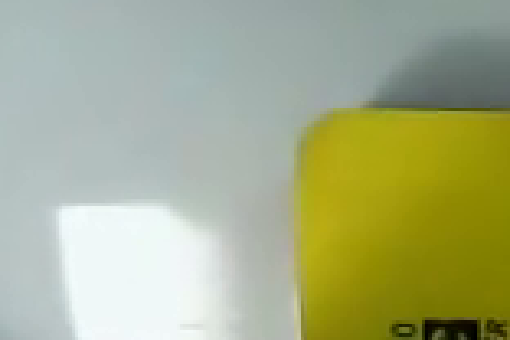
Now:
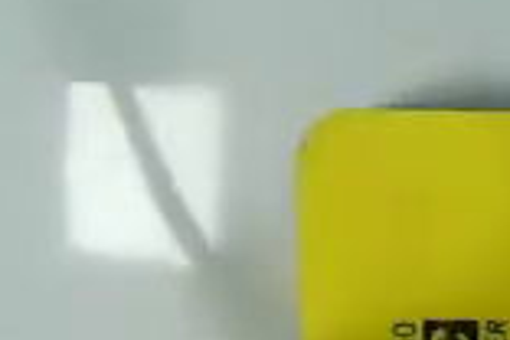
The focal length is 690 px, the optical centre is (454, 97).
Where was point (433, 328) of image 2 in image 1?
moved
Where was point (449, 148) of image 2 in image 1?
moved
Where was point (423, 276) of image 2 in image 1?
moved
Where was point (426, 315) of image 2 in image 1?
moved
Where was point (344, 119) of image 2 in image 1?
moved
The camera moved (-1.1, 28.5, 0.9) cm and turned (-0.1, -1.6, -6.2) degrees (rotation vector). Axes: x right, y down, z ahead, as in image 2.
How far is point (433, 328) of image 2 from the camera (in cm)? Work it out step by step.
In image 1: it moved, so can't triangulate
Depth ≈ 9.4 cm
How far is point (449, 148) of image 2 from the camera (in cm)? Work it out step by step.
In image 1: it moved, so can't triangulate
Depth ≈ 9.5 cm
